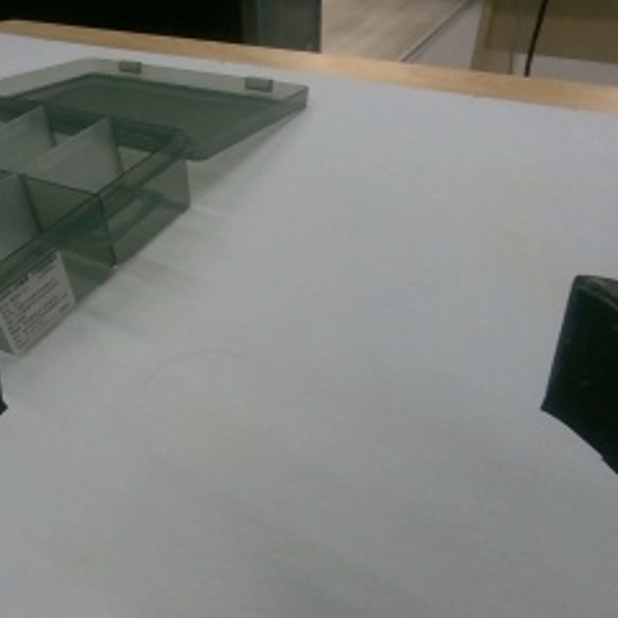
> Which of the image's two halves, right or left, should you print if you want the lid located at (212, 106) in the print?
left
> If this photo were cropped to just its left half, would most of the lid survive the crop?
yes
